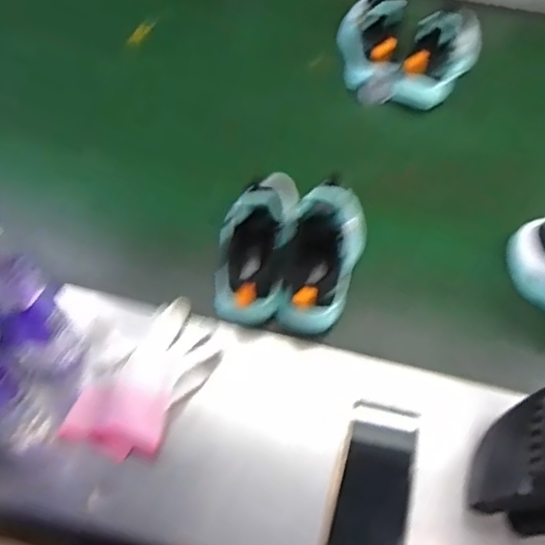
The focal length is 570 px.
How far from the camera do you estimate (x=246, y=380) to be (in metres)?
0.617

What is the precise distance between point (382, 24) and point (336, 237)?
1.422 feet

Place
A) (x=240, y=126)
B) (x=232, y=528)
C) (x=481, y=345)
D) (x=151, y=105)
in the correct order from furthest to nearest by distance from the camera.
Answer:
(x=240, y=126) → (x=151, y=105) → (x=481, y=345) → (x=232, y=528)

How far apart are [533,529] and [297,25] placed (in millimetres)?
822

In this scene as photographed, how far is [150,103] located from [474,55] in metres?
0.528

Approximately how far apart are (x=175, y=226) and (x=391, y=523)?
1.826 ft

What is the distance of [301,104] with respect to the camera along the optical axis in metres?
0.946

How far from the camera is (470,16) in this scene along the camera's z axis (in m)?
0.939

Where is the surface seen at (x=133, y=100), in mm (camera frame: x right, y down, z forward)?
(-190, -237, 809)

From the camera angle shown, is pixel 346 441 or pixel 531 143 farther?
pixel 531 143

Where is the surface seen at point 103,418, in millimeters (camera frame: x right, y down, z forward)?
(-172, 149, 594)

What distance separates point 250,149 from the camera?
940 mm

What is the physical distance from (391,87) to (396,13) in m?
0.111

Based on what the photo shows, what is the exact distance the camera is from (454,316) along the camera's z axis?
0.778 meters

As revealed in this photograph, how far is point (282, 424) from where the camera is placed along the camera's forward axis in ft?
1.909

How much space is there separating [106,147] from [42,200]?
0.374 ft

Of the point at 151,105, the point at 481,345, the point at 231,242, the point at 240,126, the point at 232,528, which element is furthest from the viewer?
the point at 240,126

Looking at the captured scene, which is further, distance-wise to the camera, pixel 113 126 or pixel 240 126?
pixel 240 126

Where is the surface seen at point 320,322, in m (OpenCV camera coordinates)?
(0.057, 0.059, 0.673)

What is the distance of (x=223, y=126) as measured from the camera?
35.94 inches

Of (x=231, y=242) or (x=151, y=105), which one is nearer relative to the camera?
(x=231, y=242)

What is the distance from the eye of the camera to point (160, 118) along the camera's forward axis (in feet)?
2.780

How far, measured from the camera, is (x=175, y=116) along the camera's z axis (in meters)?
0.864
